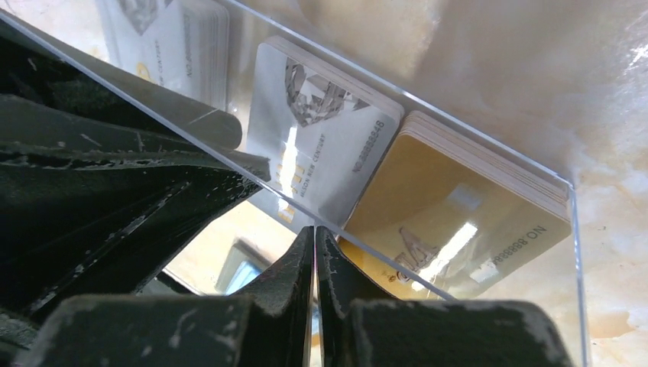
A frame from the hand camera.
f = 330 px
Input: What distance separates the spot at (x=540, y=86) from the camera? Tell me briefly.
Output: About 89 mm.
Input: Estimate, in the real 3D scene, the distance from the spot at (x=334, y=36) to the spot at (x=151, y=66). Tell me briefly.
Output: Estimated: 81 mm.
Input: How far off is the spot at (x=565, y=281) from whoever took this picture? Tell me briefly.
Output: That's 126 mm.
